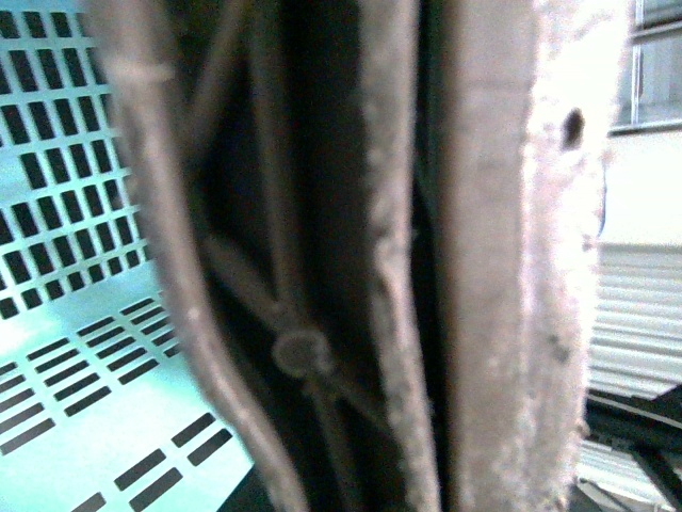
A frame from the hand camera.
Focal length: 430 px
does pixel (87, 363) sit further than 10 cm away from the lens
(yes/no) Answer: yes
How far away does pixel (69, 149) sit from the point where this was shot (cm)? Just the number. Answer: 25.0
I'd like to know the distance between pixel (69, 149) and pixel (87, 363). Use cm. Just the number. Answer: 12.7
